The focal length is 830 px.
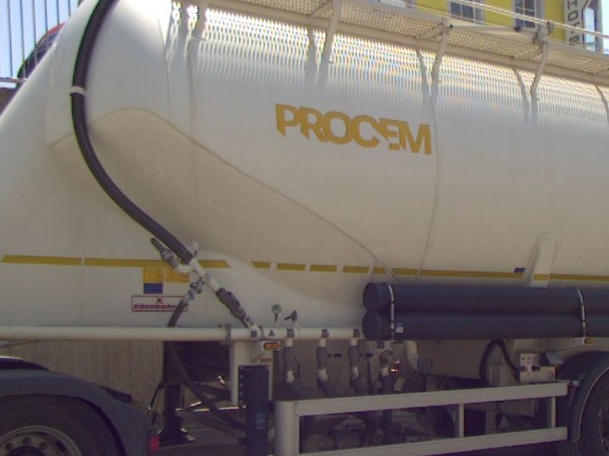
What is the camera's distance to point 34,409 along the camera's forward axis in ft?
16.8

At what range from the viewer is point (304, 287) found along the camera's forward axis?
240 inches

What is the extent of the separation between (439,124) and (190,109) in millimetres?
1866

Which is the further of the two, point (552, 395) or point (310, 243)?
point (552, 395)

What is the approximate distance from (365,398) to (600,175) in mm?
2866

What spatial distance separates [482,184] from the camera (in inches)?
252

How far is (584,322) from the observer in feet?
22.9

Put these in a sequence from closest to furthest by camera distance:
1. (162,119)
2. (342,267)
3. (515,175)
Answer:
(162,119), (342,267), (515,175)

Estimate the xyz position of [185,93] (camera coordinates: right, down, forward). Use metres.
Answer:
(-0.79, -0.85, 5.68)

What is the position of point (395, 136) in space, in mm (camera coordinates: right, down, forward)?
(657, -625, 6042)

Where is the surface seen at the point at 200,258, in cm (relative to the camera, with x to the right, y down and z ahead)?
(-75, 22, 605)

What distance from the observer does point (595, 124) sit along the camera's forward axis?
280 inches

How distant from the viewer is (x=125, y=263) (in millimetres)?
5913

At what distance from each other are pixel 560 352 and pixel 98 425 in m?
4.10

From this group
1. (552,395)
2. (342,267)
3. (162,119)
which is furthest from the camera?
(552,395)

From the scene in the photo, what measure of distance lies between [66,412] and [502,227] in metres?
3.52

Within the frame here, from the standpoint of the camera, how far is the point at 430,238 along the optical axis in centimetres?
628

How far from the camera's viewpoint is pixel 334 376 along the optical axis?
666 centimetres

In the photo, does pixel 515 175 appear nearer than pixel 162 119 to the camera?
No

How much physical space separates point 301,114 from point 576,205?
2584mm

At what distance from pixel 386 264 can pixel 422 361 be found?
1033 millimetres

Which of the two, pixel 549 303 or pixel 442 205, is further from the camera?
pixel 549 303

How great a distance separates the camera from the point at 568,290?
6.96 m
